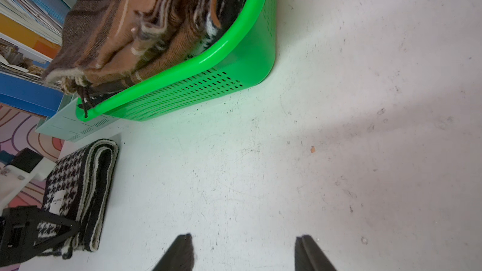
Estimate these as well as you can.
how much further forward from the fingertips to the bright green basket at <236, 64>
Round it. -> 15cm.
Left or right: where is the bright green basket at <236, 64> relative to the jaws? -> Left.
